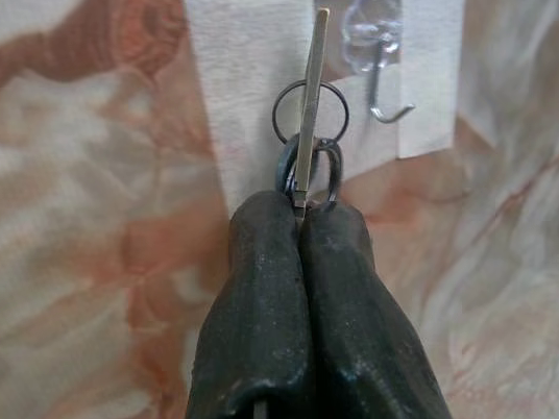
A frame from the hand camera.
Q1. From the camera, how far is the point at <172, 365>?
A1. 141 mm

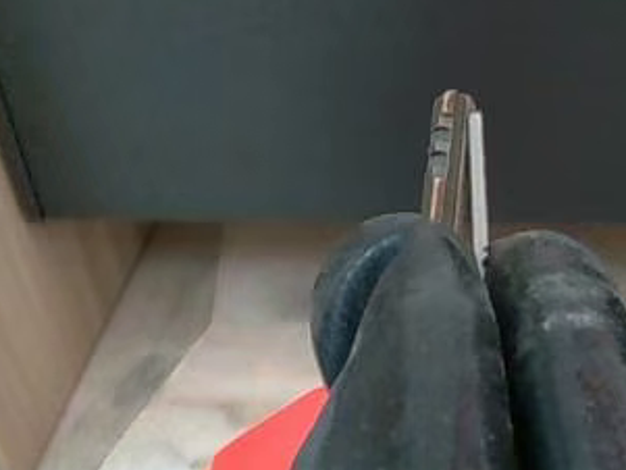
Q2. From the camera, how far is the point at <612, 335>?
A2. 66 mm

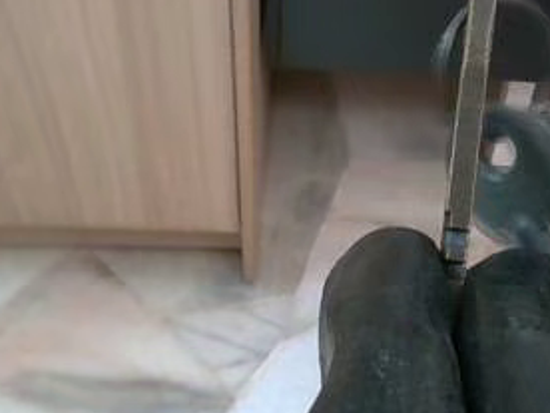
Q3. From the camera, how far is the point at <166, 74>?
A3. 830 mm

